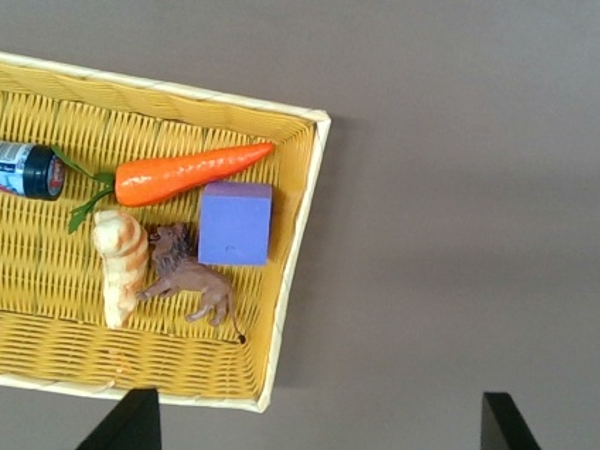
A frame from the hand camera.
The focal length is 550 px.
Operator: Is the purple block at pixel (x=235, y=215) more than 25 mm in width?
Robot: yes
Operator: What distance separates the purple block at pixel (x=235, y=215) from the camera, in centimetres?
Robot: approx. 47.3 cm
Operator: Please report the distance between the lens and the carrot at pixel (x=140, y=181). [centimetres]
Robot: approx. 48.2 cm
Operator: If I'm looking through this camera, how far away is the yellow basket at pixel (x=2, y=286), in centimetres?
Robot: approx. 52.8 cm
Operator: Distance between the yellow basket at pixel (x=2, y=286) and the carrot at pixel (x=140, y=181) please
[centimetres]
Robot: approx. 19.0 cm
